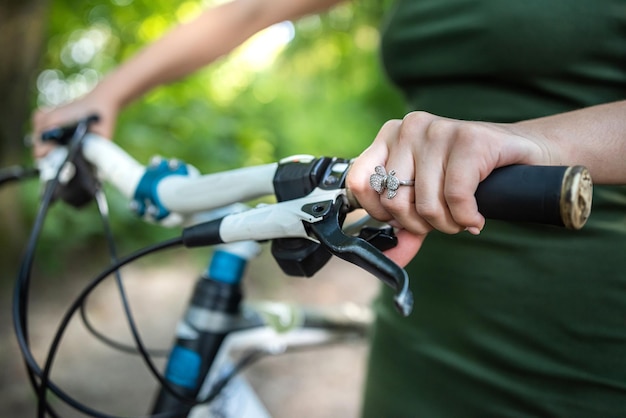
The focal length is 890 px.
> What distance is the brake lever from the camera at?
a: 84.8 cm
b: 45.9 cm
c: 24.9 cm
d: 156.5 cm
b
> From the camera, how far is the handlebar?
a: 50.9 cm
b: 30.3 cm
a
> i need the depth for the silver ring
a: 10.9 cm
b: 22.8 cm
c: 47.6 cm
d: 5.2 cm
c
> how far away is the black handlebar grip at <532, 195> from the camera in this shot
a: 44.5 cm
b: 21.8 cm
a
> The point at <429, 25> is how far from the camera?
a: 41.4 cm
b: 70.2 cm
b
> Between the point at <315, 162> and the point at <500, 249>, what's closest to the camera?
a: the point at <500, 249>
b: the point at <315, 162>
b
> distance camera the point at <606, 156>
a: 87.3 cm
b: 47.7 cm
b
